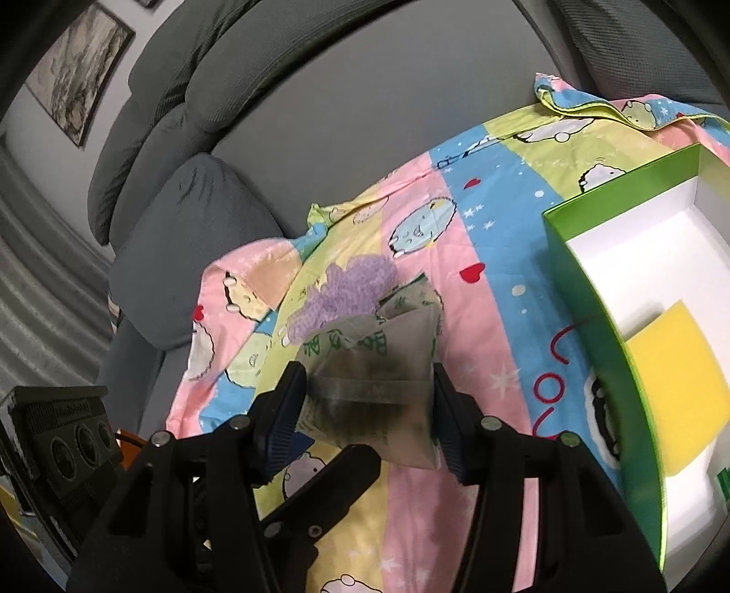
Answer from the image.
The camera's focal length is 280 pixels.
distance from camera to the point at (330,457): 0.223 meters
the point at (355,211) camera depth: 0.526 meters
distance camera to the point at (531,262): 0.212 meters
